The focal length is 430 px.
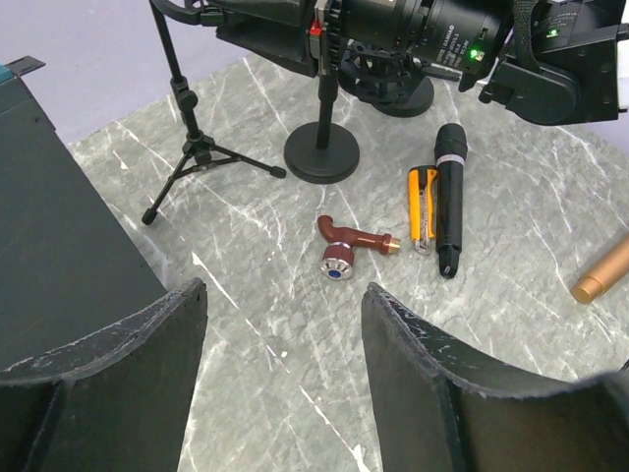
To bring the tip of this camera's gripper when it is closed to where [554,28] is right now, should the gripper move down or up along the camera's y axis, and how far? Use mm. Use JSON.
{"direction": "up", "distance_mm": 146}

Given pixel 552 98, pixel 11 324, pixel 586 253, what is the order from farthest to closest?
pixel 586 253 → pixel 11 324 → pixel 552 98

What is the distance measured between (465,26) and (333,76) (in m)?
0.230

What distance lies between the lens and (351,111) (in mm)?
674

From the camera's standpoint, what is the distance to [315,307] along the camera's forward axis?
0.504 m

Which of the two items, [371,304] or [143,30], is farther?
[143,30]

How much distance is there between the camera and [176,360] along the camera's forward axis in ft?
0.361

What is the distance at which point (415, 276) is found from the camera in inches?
20.87

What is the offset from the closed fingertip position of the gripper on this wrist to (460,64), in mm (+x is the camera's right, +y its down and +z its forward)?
(111, -137, 146)

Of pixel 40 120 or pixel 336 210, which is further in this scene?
pixel 336 210

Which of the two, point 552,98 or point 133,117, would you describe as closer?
point 552,98

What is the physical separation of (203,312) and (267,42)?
25.2cm

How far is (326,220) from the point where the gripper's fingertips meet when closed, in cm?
39.9

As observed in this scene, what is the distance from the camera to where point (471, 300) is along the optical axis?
0.517 m

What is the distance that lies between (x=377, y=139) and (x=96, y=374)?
0.617 m

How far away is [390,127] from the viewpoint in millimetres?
659

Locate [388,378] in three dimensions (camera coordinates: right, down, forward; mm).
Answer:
(18, 34, 103)

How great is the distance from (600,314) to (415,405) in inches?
21.56

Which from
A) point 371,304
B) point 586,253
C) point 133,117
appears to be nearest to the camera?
point 371,304

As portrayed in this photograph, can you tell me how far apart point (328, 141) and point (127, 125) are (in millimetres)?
312

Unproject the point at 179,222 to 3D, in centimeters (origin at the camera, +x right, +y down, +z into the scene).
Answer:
(-17.9, -1.8, 55.6)

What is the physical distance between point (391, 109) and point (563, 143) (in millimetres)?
267

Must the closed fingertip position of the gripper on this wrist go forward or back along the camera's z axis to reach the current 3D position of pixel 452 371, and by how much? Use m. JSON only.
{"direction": "back", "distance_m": 0.075}

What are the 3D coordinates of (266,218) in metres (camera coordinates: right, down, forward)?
(-0.064, -0.023, 0.565)

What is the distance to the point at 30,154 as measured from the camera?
0.289m

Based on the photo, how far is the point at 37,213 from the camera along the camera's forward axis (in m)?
0.308

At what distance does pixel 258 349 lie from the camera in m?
0.475
